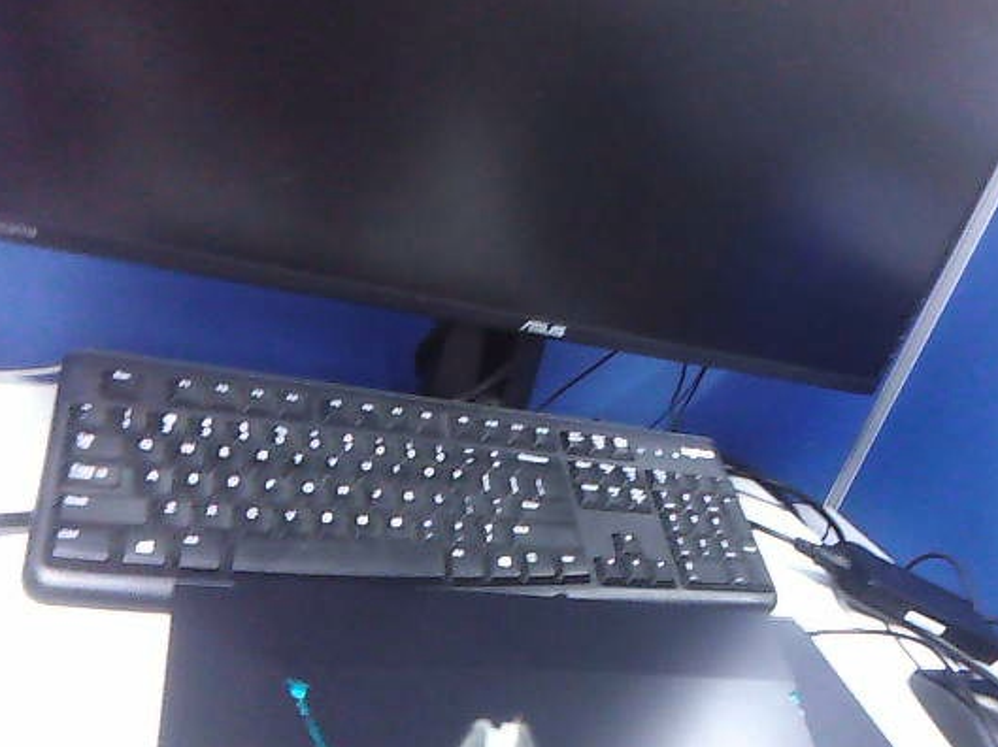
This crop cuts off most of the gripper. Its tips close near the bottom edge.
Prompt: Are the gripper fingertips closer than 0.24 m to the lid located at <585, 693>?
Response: No.

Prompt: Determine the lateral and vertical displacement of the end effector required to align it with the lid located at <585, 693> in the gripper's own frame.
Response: Right 0.009 m and down 0.244 m.

